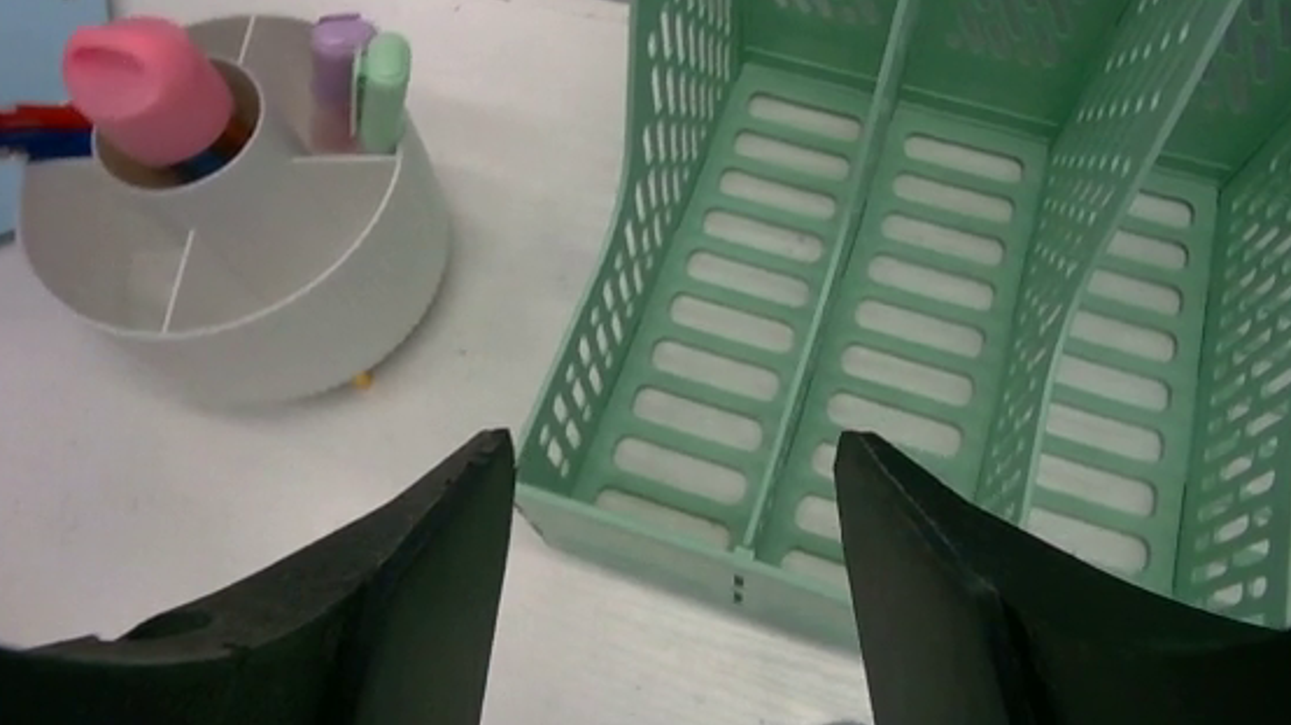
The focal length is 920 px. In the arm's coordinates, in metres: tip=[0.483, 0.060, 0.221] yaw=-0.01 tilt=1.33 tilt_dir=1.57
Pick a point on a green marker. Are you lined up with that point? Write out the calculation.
Green marker: pixel (387, 73)
Going straight down, the gripper lands at: (700, 652)
Gap right in the picture ≈ -0.100 m
Gap up in the picture ≈ 0.167 m
Picture right, in the arm's axes = (cos(yaw), sin(yaw)) = (cos(-0.01), sin(-0.01)) = (1.000, -0.010)
Picture up, in the arm's axes = (-sin(yaw), cos(yaw)) = (0.010, 1.000)
Move = gap right × picture right + gap up × picture up = -0.100 × (1.000, -0.010) + 0.167 × (0.010, 1.000) = (-0.098, 0.168) m
Target = tip + move = (0.483, 0.060) + (-0.098, 0.168) = (0.385, 0.228) m
Distance to move = √((-0.098)² + 0.168²) = 0.194 m
Lined up (within 0.02 m)? 0.194 ≥ 0.02, so no
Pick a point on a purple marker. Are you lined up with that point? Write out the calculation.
Purple marker: pixel (339, 61)
Going straight down, the gripper lands at: (700, 652)
Gap right in the picture ≈ -0.124 m
Gap up in the picture ≈ 0.185 m
Picture right, in the arm's axes = (cos(yaw), sin(yaw)) = (cos(-0.01), sin(-0.01)) = (1.000, -0.010)
Picture up, in the arm's axes = (-sin(yaw), cos(yaw)) = (0.010, 1.000)
Move = gap right × picture right + gap up × picture up = -0.124 × (1.000, -0.010) + 0.185 × (0.010, 1.000) = (-0.122, 0.186) m
Target = tip + move = (0.483, 0.060) + (-0.122, 0.186) = (0.361, 0.246) m
Distance to move = √((-0.122)² + 0.186²) = 0.222 m
Lined up (within 0.02 m)? 0.222 ≥ 0.02, so no
